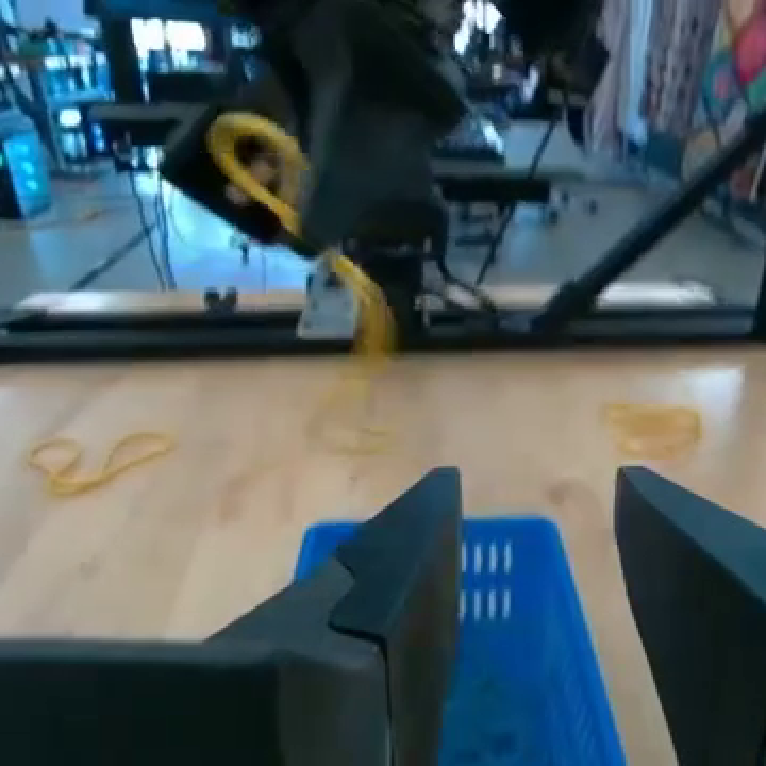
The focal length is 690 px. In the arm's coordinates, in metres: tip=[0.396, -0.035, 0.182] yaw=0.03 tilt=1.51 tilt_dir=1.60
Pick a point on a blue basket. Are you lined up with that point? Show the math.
Blue basket: pixel (494, 607)
Where the gripper would land if it went straight down: below the image
Offset right in the image ≈ -0.002 m
Offset up in the image ≈ 0.164 m
Image right, in the arm's axes = (cos(yaw), sin(yaw)) = (cos(0.03), sin(0.03)) = (1.000, 0.030)
Image up, in the arm's axes = (-sin(yaw), cos(yaw)) = (-0.030, 1.000)
Move = offset right * image right + offset up * image up = -0.002 * (1.000, 0.030) + 0.164 * (-0.030, 1.000) = (-0.007, 0.164) m
Goal = tip + move = (0.396, -0.035) + (-0.007, 0.164) = (0.389, 0.129) m
Length of the move = sqrt((-0.007)^2 + 0.164^2) = 0.164 m
Lined up (within 0.02 m)? 0.164 >= 0.02, so no
